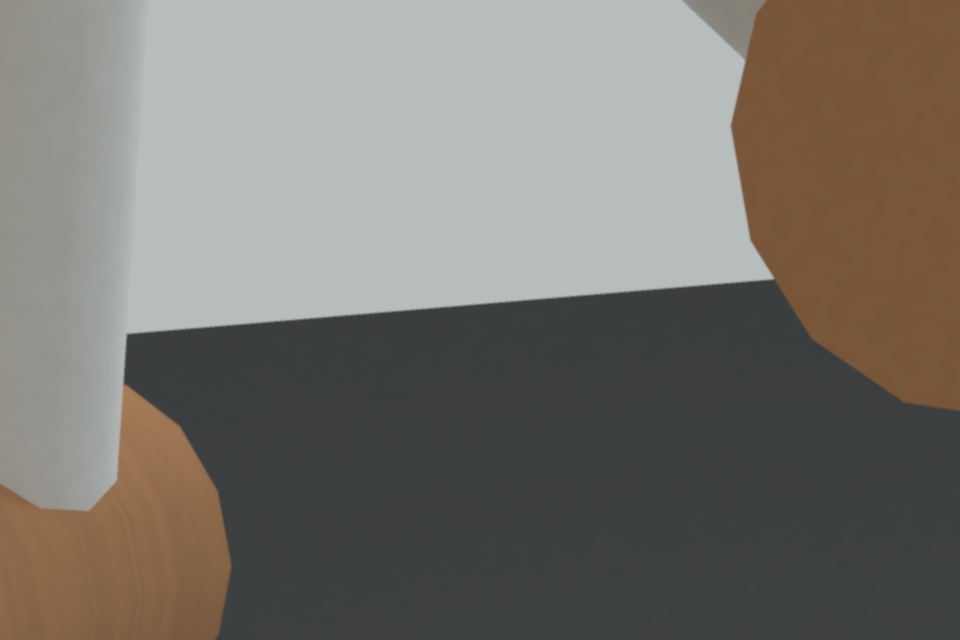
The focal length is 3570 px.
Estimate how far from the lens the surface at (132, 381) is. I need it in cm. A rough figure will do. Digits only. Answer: 525
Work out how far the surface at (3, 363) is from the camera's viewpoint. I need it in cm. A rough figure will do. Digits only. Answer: 81
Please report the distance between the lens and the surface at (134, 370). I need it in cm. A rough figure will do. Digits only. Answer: 532
